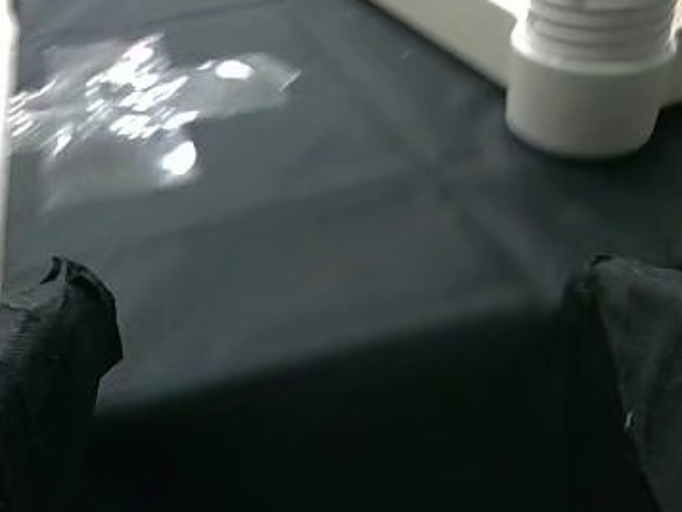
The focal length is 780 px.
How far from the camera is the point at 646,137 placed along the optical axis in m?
0.287

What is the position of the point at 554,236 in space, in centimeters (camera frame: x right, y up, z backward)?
(6.9, 0.6, -25.5)

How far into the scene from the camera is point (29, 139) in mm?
326

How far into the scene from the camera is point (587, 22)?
26.7 cm

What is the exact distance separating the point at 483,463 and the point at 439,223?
0.077 meters

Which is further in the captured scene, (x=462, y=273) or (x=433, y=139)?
(x=433, y=139)

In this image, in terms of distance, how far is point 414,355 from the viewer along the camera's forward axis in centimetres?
22.2

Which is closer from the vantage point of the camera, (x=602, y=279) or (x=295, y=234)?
(x=602, y=279)

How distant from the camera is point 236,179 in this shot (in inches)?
11.52

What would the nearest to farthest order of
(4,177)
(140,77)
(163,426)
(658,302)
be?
(658,302), (163,426), (4,177), (140,77)

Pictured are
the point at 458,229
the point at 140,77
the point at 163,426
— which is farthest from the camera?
the point at 140,77

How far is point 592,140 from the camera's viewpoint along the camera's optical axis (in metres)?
0.284

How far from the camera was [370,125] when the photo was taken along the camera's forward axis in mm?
321

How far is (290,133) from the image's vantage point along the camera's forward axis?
1.044ft

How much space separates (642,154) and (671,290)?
0.217 metres

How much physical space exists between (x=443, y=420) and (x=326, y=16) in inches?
10.50

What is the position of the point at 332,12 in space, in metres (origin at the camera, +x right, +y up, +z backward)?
(-0.005, 0.134, -0.425)

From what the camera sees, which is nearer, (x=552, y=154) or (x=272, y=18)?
(x=552, y=154)

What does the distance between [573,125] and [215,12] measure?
23.8 centimetres

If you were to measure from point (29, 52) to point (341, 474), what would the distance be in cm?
29.8

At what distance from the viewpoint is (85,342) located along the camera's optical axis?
3.75 inches

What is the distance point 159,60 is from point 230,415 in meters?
0.231

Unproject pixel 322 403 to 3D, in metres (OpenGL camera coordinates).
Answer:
(-0.005, -0.040, -0.217)
